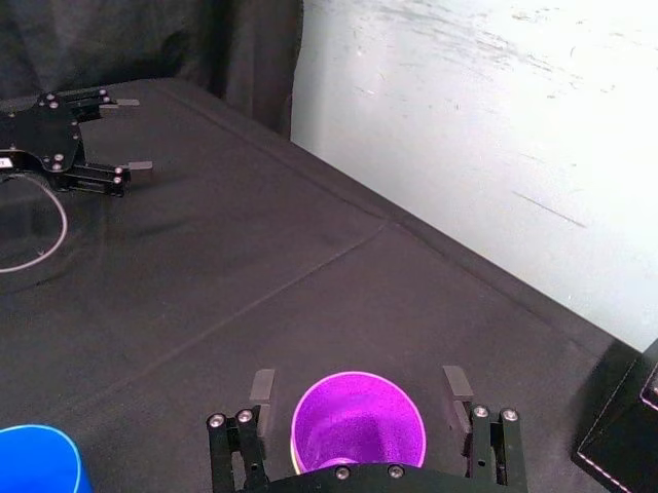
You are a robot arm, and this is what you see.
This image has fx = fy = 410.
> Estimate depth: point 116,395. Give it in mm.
289 mm
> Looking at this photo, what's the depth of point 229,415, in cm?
28.6 cm
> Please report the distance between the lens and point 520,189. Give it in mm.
655 mm
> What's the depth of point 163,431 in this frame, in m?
0.273 m
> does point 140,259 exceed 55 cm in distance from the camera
No
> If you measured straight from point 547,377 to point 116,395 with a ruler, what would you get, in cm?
33.9 cm
